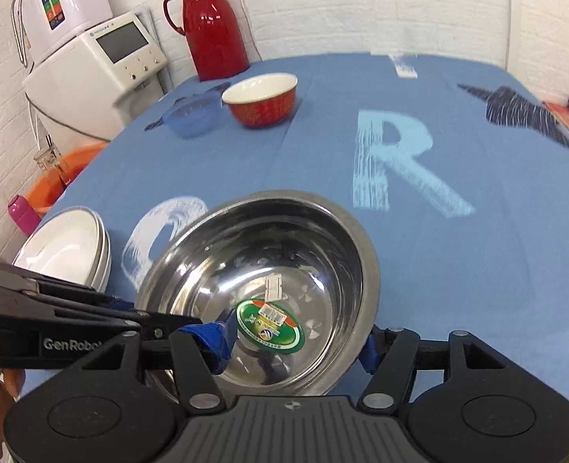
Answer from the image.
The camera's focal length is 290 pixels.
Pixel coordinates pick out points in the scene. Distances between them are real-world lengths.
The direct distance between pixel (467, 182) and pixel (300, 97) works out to 316 mm.
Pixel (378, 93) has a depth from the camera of 428 mm.
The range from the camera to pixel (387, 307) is 192 mm.
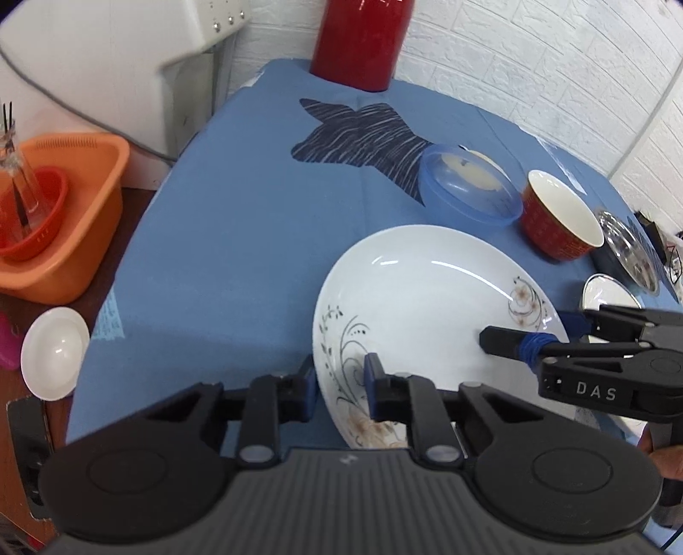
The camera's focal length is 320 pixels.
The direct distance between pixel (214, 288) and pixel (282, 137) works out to 188 mm.
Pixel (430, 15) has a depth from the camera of 404 mm.
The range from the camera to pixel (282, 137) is 294 mm.
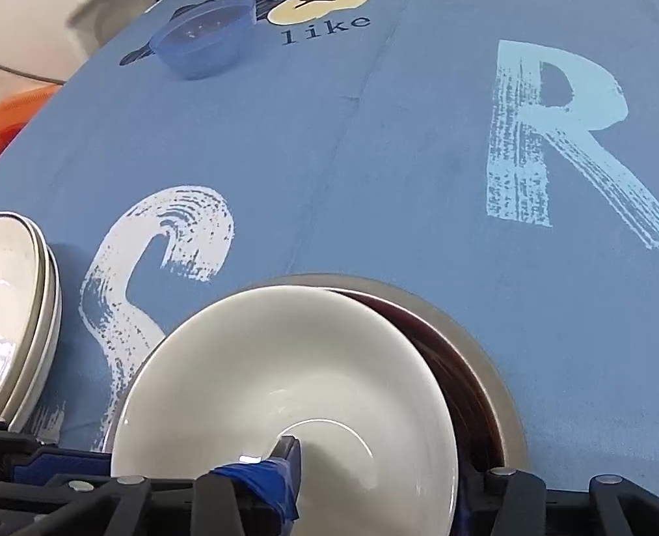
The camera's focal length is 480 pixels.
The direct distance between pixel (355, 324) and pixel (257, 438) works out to 55 mm.
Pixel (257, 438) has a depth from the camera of 151 mm.
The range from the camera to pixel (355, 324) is 131 mm.
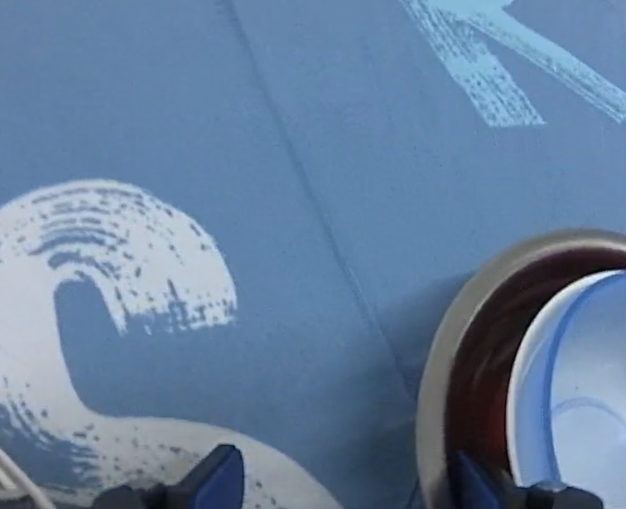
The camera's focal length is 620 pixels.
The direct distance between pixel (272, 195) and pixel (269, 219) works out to 11 mm.
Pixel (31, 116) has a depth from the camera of 230 mm.
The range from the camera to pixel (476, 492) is 118 mm.
